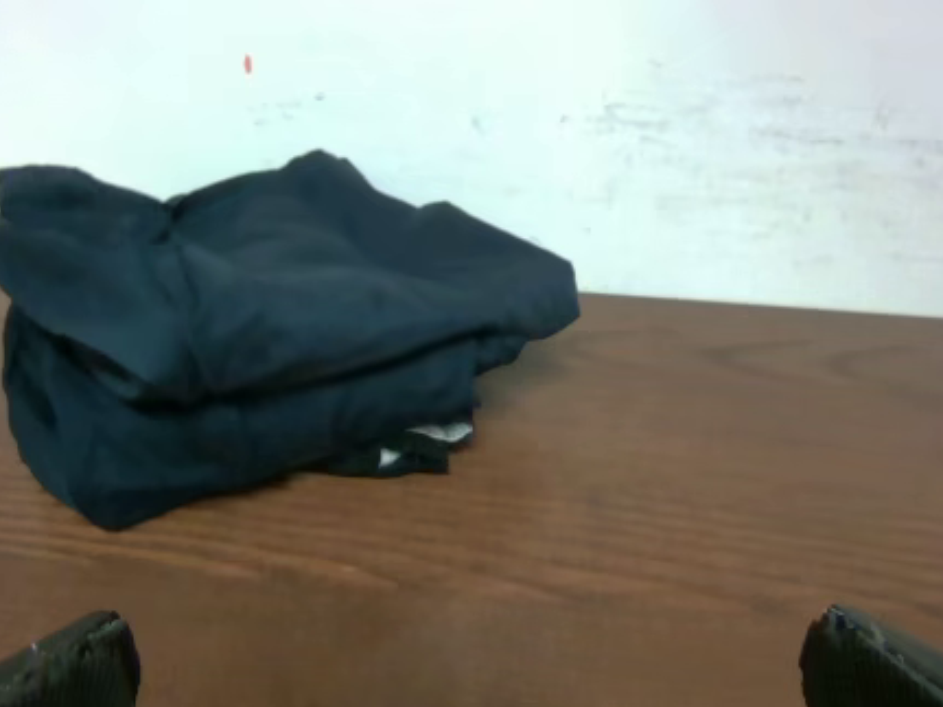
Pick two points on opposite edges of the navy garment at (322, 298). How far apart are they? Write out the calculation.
Actual span ≈ 29.2 cm
Edge pixels: (5, 360), (553, 254)
Span in the image = √((553 − 5)² + (360 − 254)²) = 558 px
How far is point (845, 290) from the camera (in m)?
0.61
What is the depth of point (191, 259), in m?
0.30
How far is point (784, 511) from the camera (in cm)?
38.4
